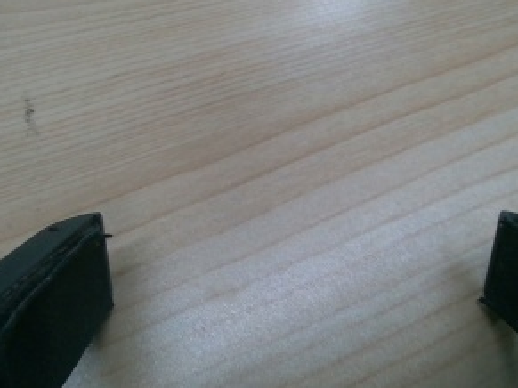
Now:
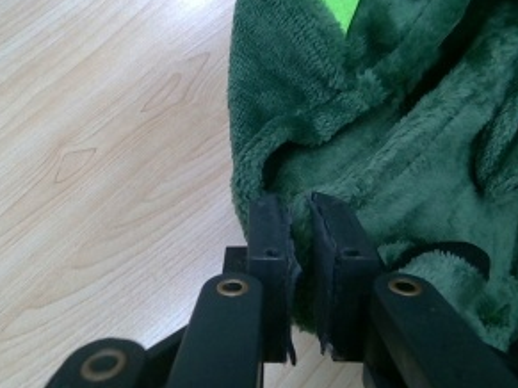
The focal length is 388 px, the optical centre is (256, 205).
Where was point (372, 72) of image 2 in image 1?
out of view
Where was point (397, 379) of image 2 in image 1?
on the gripper
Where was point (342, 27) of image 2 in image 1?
out of view
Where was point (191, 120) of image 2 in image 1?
out of view
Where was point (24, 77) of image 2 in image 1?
out of view
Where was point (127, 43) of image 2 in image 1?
out of view
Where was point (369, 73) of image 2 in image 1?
out of view
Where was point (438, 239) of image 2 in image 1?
out of view
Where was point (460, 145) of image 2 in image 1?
out of view
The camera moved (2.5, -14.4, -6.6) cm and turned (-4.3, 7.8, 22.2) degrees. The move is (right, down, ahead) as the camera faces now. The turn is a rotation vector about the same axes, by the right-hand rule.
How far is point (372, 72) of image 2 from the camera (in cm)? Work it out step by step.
In image 1: out of view, so can't triangulate
Depth by eye ≈ 10.0 cm
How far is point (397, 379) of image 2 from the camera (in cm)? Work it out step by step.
In image 1: it moves with the camera, so can't triangulate
Depth by eye ≈ 6.9 cm
